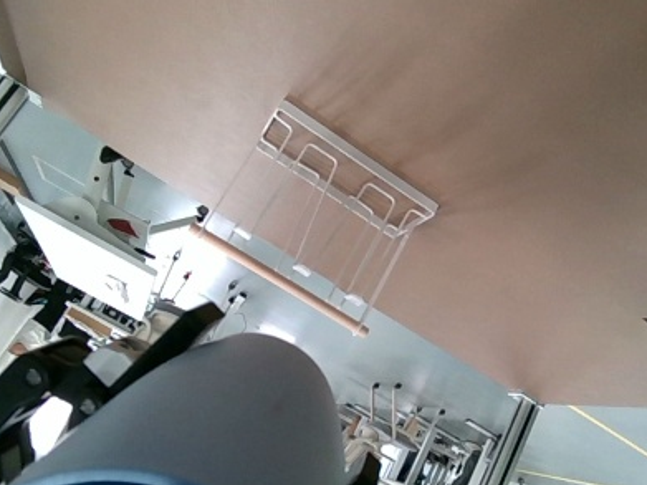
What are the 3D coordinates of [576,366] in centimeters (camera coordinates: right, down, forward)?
(41.1, 20.1, 99.6)

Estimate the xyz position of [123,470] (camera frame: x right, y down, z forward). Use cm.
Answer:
(-3.6, 4.1, 11.4)

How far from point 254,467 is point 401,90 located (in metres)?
0.537

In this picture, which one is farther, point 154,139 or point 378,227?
point 154,139

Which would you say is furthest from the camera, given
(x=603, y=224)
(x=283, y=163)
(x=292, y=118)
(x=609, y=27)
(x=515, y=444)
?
(x=515, y=444)

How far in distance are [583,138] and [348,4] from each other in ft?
0.755

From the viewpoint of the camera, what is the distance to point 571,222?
66.1cm

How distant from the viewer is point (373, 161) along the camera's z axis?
0.764m

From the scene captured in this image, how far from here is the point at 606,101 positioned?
49.8 cm

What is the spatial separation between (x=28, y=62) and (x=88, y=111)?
10.4cm

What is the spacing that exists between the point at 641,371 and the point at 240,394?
89.8cm

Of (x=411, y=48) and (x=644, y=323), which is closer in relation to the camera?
(x=411, y=48)

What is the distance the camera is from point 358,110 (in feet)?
2.261

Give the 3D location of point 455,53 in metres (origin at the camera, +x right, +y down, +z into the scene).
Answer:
(0.111, -0.156, 0.541)

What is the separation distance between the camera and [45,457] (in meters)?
0.127

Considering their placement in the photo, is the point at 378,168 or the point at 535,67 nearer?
the point at 535,67

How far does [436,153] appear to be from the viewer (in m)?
0.682

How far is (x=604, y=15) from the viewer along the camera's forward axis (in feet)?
1.431

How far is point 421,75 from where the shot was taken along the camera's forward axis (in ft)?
1.933

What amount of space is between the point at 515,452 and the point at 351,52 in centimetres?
102.7

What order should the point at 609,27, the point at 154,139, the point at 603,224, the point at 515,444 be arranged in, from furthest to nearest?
the point at 515,444, the point at 154,139, the point at 603,224, the point at 609,27

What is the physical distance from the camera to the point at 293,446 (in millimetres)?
144

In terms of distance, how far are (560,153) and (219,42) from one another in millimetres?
375
